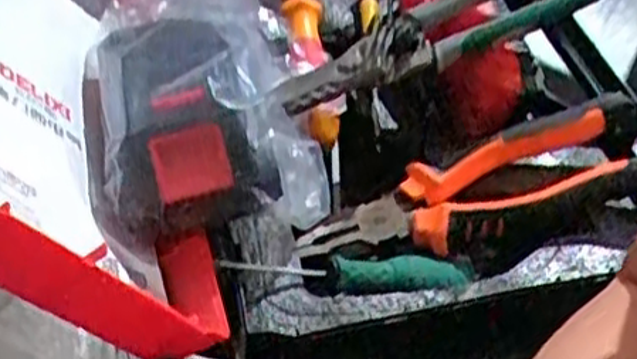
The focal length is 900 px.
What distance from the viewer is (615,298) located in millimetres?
388

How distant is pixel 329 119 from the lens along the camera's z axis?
1.683 ft

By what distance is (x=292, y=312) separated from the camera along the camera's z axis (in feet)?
1.393

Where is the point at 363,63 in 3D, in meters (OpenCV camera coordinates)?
(0.024, -0.063, 0.488)

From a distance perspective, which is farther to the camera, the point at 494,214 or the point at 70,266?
the point at 494,214

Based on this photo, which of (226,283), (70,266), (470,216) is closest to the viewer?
(70,266)

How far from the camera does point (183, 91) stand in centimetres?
42.2

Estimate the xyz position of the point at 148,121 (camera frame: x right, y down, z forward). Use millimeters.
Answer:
(-79, -27, 418)

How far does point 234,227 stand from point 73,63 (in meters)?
0.150

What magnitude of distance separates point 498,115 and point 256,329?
0.183 metres

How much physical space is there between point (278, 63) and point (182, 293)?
0.470 ft

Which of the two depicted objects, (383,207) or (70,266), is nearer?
(70,266)

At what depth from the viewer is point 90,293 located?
0.344 m

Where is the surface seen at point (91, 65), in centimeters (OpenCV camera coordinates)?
(-11.7, -5.8, 46.2)

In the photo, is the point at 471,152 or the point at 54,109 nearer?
the point at 54,109

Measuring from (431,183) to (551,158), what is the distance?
3.15 inches

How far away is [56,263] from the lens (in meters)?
0.324

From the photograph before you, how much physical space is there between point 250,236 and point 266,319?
4.7cm

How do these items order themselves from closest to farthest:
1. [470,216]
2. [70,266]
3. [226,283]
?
[70,266] → [226,283] → [470,216]

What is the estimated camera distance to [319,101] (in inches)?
18.89

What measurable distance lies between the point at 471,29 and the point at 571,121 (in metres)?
0.074

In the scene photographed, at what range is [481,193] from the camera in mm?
500

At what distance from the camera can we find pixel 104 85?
0.440 meters
